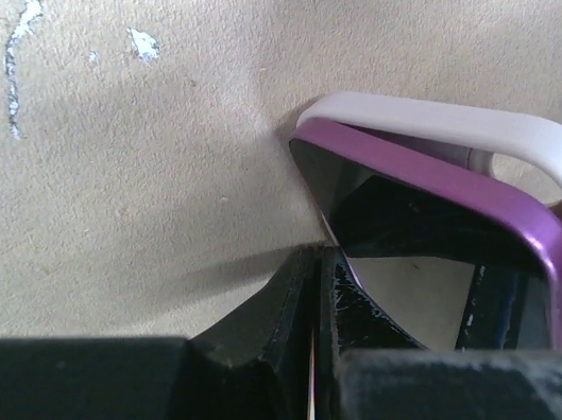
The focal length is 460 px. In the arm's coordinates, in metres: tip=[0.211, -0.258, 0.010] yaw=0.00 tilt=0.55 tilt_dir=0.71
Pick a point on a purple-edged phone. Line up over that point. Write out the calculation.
Purple-edged phone: pixel (406, 206)
Going straight down, the gripper lands at: (314, 249)
Offset right in the image ≈ 0.005 m
Offset up in the image ≈ 0.039 m
Image right, in the arm's axes = (cos(yaw), sin(yaw)) = (cos(0.00), sin(0.00)) = (1.000, 0.000)
Image up, in the arm's axes = (-sin(yaw), cos(yaw)) = (0.000, 1.000)
Move = offset right × image right + offset up × image up = 0.005 × (1.000, 0.000) + 0.039 × (0.000, 1.000) = (0.005, 0.039) m
Goal = tip + move = (0.211, -0.258) + (0.005, 0.039) = (0.216, -0.219) m
Distance to move = √(0.005² + 0.039²) = 0.039 m
Lined up before the move (within 0.02 m)? 0.039 ≥ 0.02, so no
